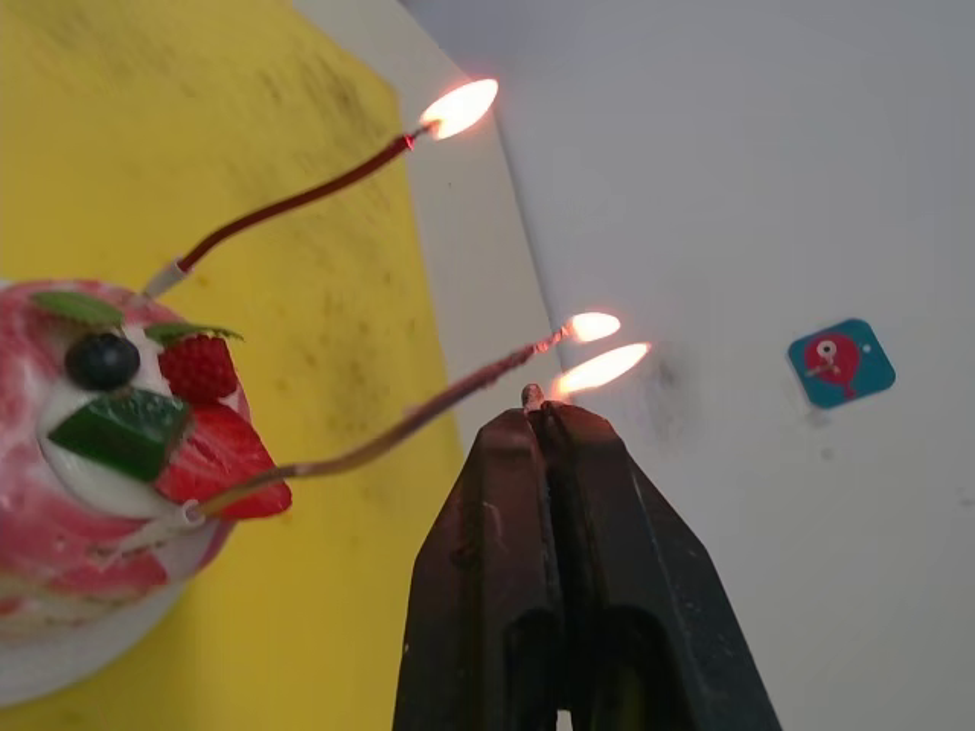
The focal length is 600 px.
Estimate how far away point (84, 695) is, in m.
0.18
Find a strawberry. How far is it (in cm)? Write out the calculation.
Pixel: (194, 364)
Opposite edges: (187, 339), (208, 402)
Apparent size = sqrt((208 - 187)**2 + (402 - 339)**2) = 66 px
Physical size ~ 1.7 cm
Distance from the camera = focal length * physical size / apparent size = 600 * 1.7 / 66 = 15.5 cm
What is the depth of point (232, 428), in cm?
15.4
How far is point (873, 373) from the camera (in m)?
0.55
